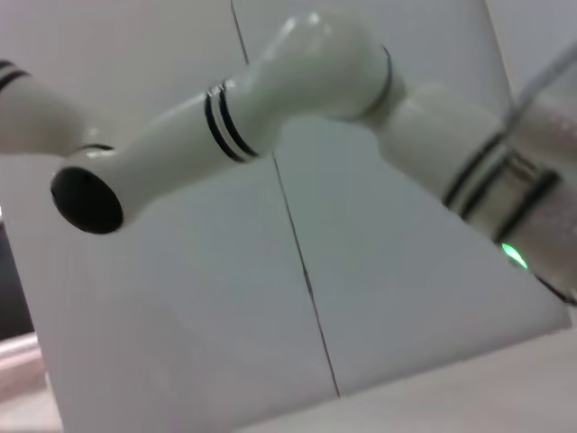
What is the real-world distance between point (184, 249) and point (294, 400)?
0.279 metres

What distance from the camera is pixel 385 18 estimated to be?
0.846 meters

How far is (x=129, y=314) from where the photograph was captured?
0.803m

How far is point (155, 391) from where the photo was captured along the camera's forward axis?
80.2 cm

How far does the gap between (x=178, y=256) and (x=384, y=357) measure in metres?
0.345

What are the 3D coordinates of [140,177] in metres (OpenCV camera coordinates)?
(-0.124, -0.033, 0.439)

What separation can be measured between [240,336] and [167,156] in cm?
44.6

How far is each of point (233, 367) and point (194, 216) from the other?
23.3 cm

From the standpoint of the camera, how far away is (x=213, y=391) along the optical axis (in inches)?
31.87

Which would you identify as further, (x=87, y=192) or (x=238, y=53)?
(x=238, y=53)

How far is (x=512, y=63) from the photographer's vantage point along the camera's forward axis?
85.2cm

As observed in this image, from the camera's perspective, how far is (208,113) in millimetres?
426

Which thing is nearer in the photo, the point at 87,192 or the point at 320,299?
the point at 87,192

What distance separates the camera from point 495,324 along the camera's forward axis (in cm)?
84.5

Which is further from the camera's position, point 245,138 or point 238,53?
point 238,53

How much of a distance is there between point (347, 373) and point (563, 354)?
30.1cm

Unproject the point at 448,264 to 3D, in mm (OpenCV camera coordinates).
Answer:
(238, 72, 846)

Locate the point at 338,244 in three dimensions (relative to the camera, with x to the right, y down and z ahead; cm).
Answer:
(6.7, 4.0, 83.4)

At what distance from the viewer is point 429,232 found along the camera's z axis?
846mm

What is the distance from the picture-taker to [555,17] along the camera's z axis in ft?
2.459

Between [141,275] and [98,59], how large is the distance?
1.052 ft
